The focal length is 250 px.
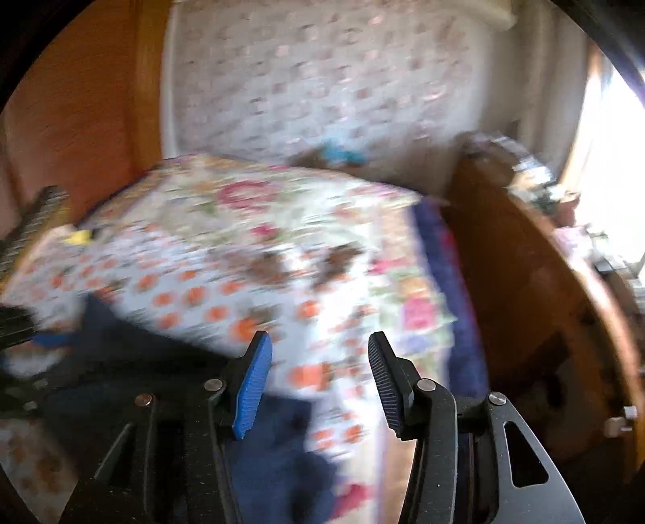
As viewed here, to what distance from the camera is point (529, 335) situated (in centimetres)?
79.7

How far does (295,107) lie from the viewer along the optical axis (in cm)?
155.8

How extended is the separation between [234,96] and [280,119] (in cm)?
43.8

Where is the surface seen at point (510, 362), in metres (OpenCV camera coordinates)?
(0.870, 0.406, 0.855)

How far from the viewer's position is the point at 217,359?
0.23 meters

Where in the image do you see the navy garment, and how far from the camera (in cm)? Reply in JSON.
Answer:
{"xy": [133, 363], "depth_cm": 19.8}

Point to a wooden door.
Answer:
(73, 121)

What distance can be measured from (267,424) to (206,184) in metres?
1.05

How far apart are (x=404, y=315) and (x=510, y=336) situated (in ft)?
2.49

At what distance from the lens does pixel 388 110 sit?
1.49 m

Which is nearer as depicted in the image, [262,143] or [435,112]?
[435,112]

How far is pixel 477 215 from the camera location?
1338 millimetres

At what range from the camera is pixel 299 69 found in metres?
1.34

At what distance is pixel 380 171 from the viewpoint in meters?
1.81

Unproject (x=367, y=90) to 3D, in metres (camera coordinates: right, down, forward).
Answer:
(0.325, -1.301, 1.414)

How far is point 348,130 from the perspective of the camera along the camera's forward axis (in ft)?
5.39

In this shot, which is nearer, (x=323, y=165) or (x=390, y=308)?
(x=390, y=308)

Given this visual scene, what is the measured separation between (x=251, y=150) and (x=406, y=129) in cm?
122.4

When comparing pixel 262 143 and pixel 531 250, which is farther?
pixel 262 143
